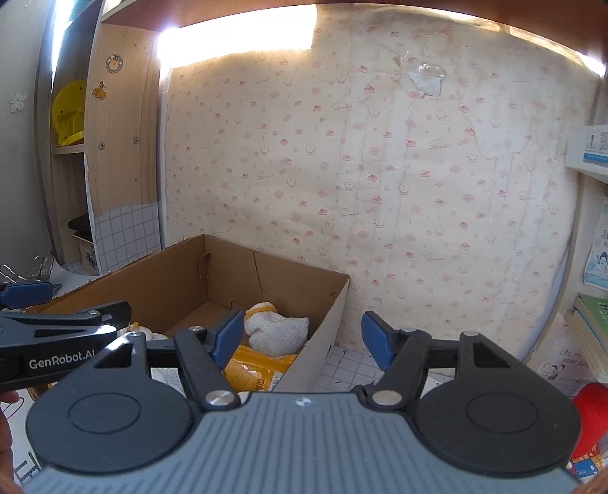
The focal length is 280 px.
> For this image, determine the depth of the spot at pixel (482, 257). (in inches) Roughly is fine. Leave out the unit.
10
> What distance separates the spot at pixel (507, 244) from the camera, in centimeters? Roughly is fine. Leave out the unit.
25
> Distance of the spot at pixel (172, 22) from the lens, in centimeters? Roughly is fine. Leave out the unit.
27
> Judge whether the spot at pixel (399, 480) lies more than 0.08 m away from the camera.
No.
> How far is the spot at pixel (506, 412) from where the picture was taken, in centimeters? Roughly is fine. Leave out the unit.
4
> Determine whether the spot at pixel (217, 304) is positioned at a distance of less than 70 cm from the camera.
Yes.
